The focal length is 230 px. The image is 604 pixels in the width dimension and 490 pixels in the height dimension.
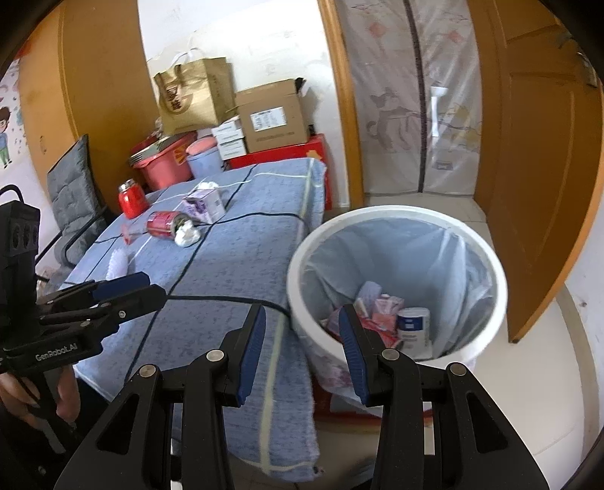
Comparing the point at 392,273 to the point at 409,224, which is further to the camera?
the point at 392,273

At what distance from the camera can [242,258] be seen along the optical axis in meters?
0.285

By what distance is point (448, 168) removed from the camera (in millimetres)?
1134

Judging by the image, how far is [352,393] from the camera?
0.199 m

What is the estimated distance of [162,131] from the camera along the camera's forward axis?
0.880 m

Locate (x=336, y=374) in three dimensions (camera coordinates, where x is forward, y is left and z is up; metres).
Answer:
(0.188, -0.033, -0.109)

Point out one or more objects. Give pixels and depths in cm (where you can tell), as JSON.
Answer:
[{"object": "white bin", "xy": [396, 271], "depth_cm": 32.9}, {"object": "grey padded chair", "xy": [74, 192]}]

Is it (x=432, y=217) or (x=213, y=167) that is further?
(x=213, y=167)

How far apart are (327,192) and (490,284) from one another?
839mm

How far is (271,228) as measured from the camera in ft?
1.066

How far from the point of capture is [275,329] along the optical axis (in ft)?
0.686

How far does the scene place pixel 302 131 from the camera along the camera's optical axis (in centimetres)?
80.5

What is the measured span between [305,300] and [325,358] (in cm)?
6.9

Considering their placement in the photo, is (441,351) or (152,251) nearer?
(441,351)

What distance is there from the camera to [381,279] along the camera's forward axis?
0.342 metres

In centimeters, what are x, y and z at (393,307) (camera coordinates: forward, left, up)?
(29.6, -12.9, -7.4)

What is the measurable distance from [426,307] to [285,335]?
0.222 metres

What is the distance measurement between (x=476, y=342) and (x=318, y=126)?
39.68 inches
